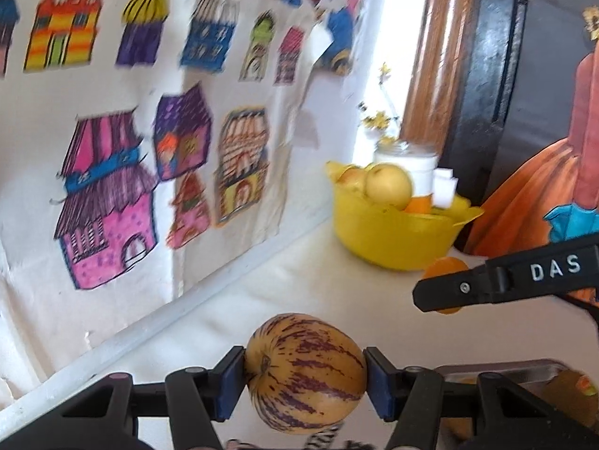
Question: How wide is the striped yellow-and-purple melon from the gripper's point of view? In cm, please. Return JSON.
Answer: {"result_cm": 4.5}

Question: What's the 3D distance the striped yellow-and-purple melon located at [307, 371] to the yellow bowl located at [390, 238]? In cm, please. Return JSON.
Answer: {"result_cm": 31.1}

